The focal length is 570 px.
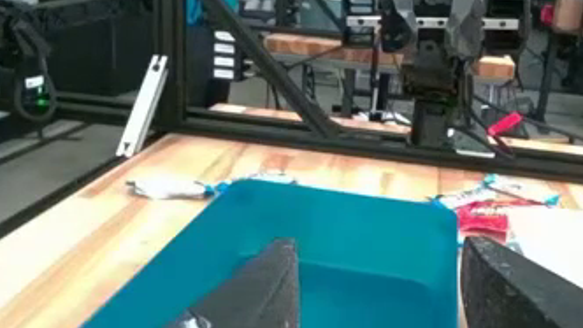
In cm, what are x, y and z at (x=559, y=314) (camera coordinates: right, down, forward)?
(3.5, 2.0, 7.1)

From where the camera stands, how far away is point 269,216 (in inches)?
19.08

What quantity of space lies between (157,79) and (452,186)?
40.2 centimetres

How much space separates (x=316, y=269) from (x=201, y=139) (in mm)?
368

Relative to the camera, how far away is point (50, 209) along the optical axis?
564mm

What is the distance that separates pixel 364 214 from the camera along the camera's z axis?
1.519ft

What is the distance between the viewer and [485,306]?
0.091 m

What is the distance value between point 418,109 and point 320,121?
5.17 inches

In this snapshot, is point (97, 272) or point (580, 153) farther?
point (580, 153)

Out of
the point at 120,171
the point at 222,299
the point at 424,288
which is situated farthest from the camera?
the point at 120,171

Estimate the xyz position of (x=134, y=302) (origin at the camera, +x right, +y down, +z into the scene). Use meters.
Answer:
(-0.088, 0.079, 0.331)

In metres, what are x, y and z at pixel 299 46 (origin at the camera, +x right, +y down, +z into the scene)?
(0.029, -0.364, 1.779)

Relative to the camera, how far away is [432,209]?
17.58 inches

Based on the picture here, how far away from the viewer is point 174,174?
0.665 m

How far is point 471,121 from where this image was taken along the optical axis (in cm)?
73.3

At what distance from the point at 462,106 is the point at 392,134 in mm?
113

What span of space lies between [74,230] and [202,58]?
37.2cm

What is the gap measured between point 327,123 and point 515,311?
0.693m

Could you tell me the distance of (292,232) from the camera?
482mm

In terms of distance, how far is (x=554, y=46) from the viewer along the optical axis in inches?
152.52

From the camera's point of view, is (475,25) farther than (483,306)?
Yes

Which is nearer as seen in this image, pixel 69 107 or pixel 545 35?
pixel 69 107

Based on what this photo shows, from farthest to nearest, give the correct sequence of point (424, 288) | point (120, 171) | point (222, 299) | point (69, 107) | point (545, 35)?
point (545, 35) > point (69, 107) > point (120, 171) > point (424, 288) > point (222, 299)
